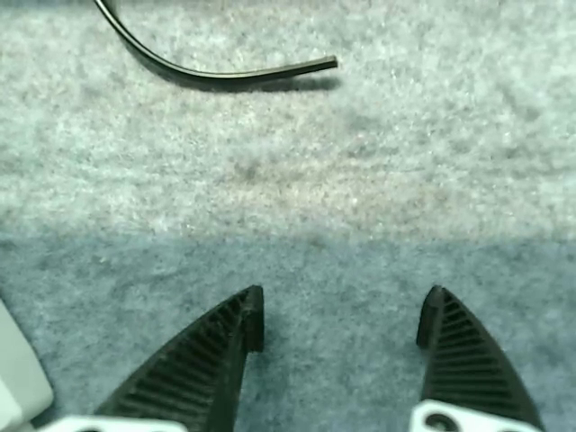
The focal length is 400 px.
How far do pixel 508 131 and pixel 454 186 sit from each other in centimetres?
2.6

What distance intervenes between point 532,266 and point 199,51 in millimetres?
134

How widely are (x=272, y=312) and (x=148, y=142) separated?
0.07m

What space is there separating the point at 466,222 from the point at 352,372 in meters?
0.06

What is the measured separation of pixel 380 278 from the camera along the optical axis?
0.13 meters

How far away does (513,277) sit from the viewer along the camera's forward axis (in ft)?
0.41

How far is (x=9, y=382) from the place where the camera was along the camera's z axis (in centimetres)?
11.3

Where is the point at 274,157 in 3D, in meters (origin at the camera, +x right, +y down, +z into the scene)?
(-0.009, -0.020, 0.139)

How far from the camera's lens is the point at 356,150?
0.449 ft

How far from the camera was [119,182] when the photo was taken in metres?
0.14

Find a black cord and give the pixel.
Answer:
(217,75)

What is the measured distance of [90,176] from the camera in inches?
5.68

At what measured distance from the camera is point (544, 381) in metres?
0.12

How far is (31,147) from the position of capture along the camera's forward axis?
0.15m

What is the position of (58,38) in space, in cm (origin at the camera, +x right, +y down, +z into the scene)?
(-9.2, -6.8, 15.5)
